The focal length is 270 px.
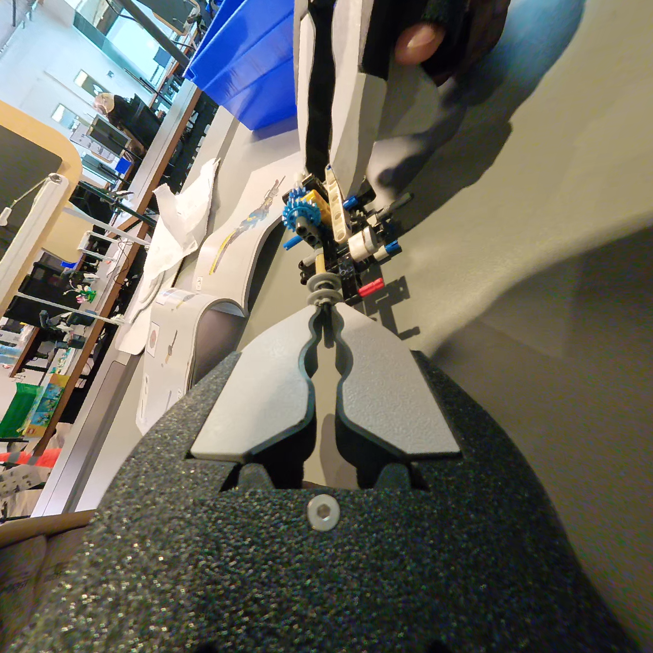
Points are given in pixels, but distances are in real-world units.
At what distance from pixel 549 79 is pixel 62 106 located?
303.87 inches

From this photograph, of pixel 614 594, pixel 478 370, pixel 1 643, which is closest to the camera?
pixel 614 594

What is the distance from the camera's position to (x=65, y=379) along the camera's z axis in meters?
1.267

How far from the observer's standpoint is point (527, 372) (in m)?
0.110

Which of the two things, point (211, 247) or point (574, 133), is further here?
point (211, 247)

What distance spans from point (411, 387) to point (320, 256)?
0.313ft

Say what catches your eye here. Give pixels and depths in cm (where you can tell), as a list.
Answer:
- assembly (339, 244): 15.1 cm
- thin black axle (327, 327)

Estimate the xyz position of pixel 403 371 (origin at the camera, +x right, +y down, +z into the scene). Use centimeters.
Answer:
(2.4, 1.4, 8.7)

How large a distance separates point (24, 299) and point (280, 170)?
9.232ft

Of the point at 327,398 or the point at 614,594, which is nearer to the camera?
the point at 614,594

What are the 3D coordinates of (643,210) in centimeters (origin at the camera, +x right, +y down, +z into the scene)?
(12.1, -4.4, 10.5)

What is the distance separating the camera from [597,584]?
3.20 inches

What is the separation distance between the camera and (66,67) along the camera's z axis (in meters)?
4.802

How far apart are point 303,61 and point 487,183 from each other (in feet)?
0.425

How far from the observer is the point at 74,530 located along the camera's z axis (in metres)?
0.252

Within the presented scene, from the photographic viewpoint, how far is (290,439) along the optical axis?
0.223 feet

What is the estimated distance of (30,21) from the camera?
4485 millimetres

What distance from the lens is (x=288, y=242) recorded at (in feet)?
0.579
